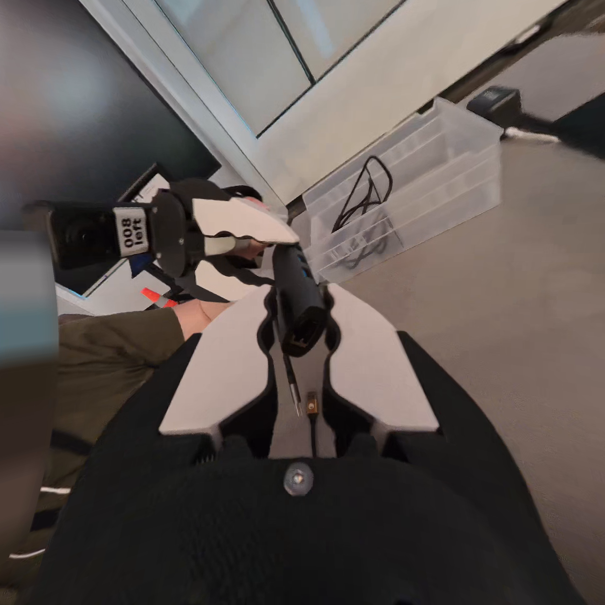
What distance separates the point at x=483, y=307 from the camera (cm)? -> about 28.2 centimeters
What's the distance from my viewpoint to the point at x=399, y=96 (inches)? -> about 90.2 inches
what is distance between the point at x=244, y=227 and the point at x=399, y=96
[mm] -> about 2928 millimeters
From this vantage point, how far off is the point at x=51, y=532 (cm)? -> about 31.0 centimeters
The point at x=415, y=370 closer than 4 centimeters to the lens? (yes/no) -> no
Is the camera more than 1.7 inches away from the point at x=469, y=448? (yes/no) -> yes
